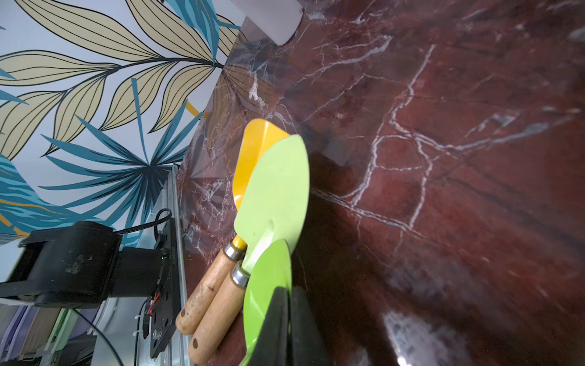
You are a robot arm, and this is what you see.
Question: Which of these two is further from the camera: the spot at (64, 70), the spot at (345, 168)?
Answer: The spot at (64, 70)

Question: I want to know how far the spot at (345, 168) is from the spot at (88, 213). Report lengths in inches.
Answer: 26.6 in

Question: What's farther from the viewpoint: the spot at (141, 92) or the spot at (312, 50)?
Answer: The spot at (141, 92)

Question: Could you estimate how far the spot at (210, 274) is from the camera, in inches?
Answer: 7.0 in

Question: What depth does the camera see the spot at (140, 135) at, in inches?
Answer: 19.7 in

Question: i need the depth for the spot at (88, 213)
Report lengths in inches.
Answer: 20.6 in

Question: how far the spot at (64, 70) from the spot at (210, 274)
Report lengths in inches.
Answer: 19.9 in

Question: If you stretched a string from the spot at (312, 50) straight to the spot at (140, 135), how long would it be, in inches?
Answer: 19.1 in

